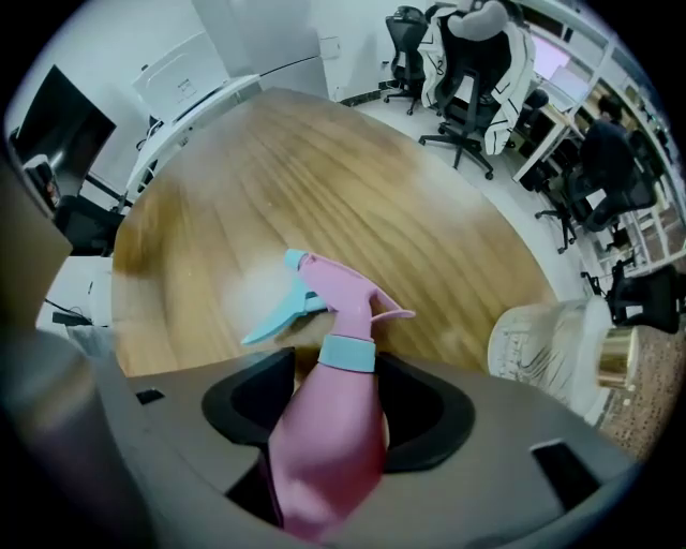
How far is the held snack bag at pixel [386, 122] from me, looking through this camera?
I can't spot any held snack bag.

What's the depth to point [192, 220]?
Its depth is about 15.2 centimetres.

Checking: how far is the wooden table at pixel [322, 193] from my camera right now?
Around 13.4 centimetres.

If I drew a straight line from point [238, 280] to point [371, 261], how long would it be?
They're about 10.9 centimetres apart.

